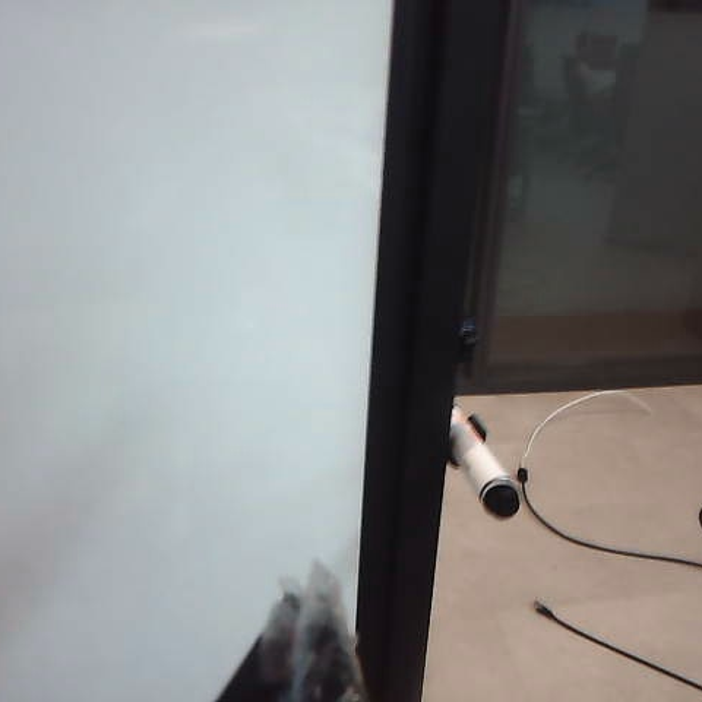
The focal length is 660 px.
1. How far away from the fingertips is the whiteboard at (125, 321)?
20.0 centimetres
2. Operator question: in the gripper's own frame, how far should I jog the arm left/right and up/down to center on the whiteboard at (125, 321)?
left by 9.2 centimetres and down by 4.9 centimetres
